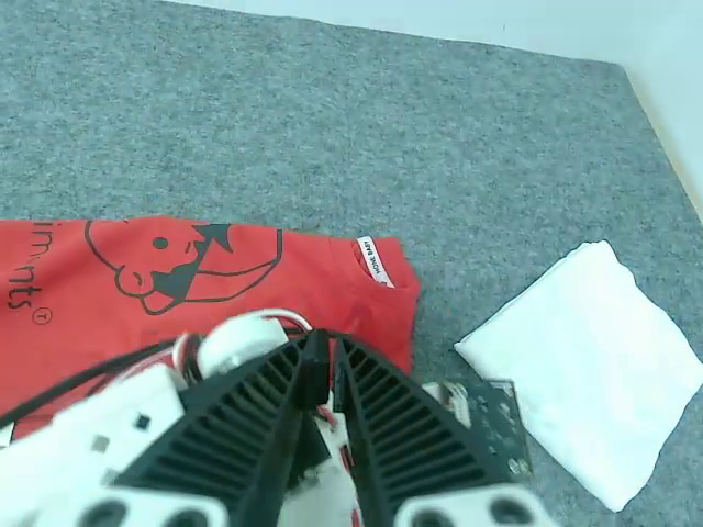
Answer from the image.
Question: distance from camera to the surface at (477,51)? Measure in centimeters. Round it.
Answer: ~54 cm

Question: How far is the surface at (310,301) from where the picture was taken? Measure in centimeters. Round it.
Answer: ~36 cm

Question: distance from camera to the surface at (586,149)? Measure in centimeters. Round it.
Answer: ~50 cm

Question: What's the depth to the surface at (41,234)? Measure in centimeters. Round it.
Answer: ~34 cm

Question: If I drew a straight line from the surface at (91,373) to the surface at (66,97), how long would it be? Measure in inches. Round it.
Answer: ~9 in

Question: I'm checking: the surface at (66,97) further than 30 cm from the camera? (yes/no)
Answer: yes

